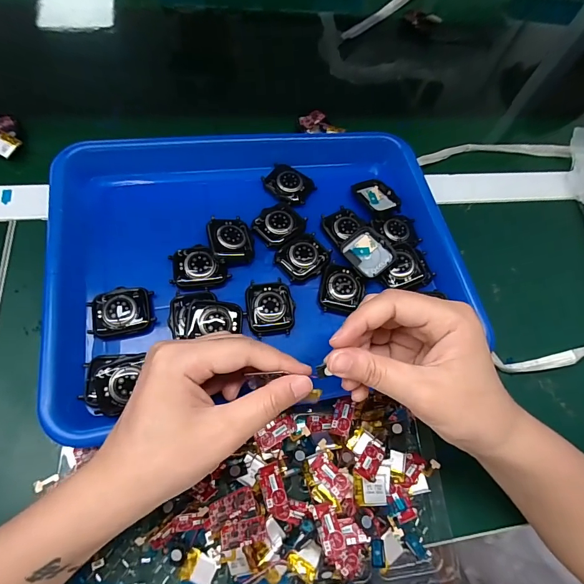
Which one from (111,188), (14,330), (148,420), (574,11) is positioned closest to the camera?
(148,420)

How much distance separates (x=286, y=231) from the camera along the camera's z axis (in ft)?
1.054

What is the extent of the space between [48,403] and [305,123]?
36.1 cm

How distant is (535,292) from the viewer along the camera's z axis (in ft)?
1.329

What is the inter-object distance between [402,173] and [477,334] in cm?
21.5

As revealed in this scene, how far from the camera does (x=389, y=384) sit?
7.91 inches

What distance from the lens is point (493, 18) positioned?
70.5cm

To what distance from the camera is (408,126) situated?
1.793 m

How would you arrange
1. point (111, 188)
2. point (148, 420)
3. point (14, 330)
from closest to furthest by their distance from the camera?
1. point (148, 420)
2. point (14, 330)
3. point (111, 188)

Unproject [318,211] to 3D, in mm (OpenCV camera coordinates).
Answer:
(25, -75, 341)

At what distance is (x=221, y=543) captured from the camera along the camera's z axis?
227 mm

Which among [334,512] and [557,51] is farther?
[557,51]

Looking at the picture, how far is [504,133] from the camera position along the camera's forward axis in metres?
0.888

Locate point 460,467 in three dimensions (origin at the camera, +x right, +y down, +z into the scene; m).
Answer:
(0.130, 0.135, 0.282)

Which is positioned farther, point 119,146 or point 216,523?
point 119,146

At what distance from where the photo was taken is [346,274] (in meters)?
0.312

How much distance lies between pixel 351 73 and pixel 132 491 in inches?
34.05

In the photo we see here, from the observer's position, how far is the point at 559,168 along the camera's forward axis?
44.7 centimetres

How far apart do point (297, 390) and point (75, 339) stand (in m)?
0.170

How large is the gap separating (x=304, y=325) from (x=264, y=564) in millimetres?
163

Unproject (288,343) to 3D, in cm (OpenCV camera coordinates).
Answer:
(-0.3, 4.2, 29.7)

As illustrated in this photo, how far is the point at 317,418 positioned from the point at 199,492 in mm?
94

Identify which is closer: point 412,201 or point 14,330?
point 14,330
